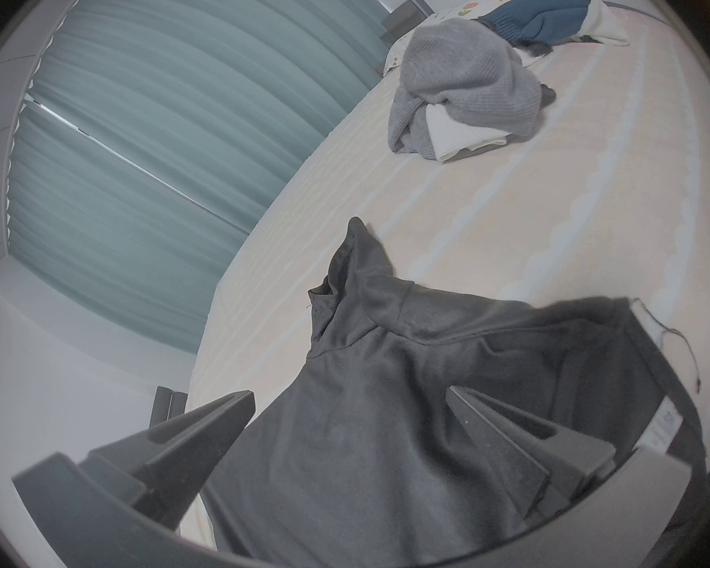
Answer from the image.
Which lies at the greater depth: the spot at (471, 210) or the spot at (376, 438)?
Of the spot at (471, 210) and the spot at (376, 438), the more remote from the camera is the spot at (471, 210).
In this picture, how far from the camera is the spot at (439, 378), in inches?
The range from the camera to the spot at (439, 378) is 4.6 inches.
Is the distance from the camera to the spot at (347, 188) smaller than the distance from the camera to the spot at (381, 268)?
No
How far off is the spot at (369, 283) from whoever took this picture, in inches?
As far as I can tell, the spot at (369, 283) is 7.1 inches from the camera.
